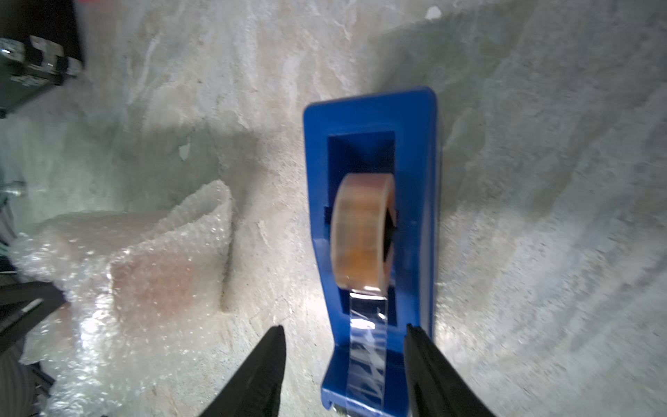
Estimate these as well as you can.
### how far between the point at (418, 180) and the point at (461, 396)
Measure in centimetres. Tell me briefly.
Approximately 6.5 cm.

### Is the gap between the camera and the point at (461, 396) smaller than 4 cm? Write 1 for yes and 0 for no.
0

### Identify the one closer to the camera: the point at (76, 100) or the point at (273, 219). Tell me briefly.
Should be the point at (273, 219).

### Answer this for the image: the point at (418, 180) closer to the camera than the point at (590, 198)? Write 1 for yes and 0 for no.
1

